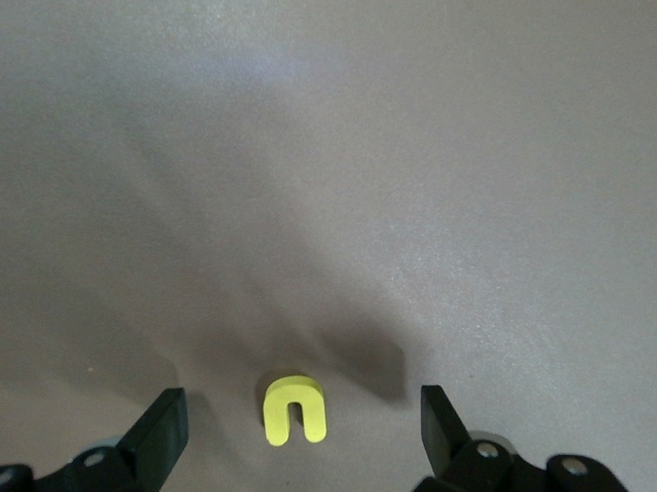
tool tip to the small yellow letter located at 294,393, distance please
1.6 cm.
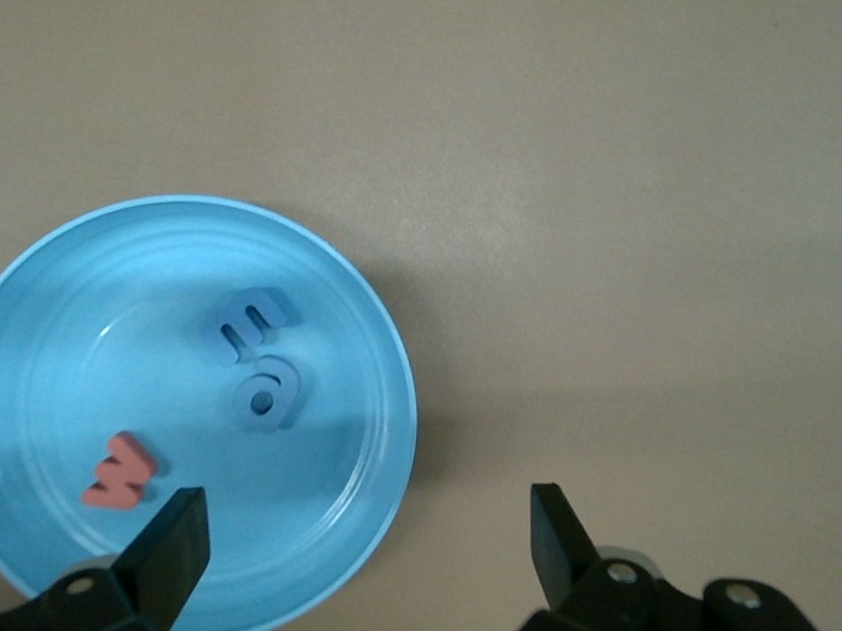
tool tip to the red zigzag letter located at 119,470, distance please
14.7 cm.
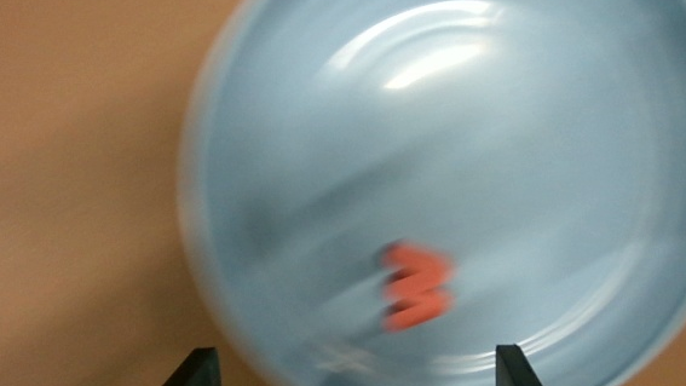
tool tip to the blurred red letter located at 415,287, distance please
3.4 cm.
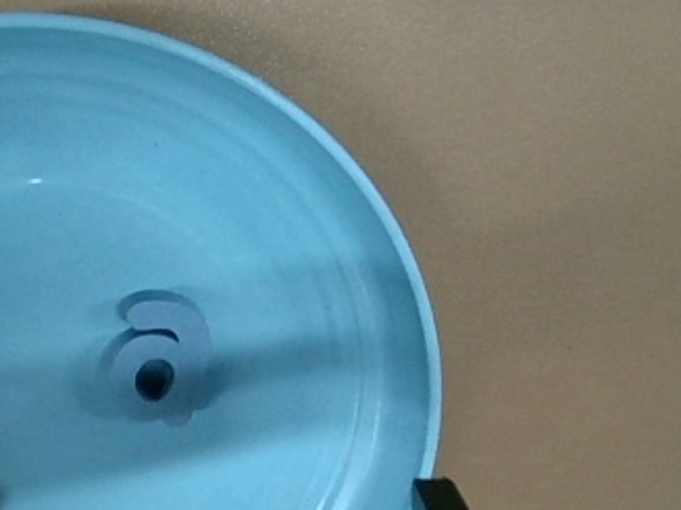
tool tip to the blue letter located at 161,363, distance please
4.7 cm.
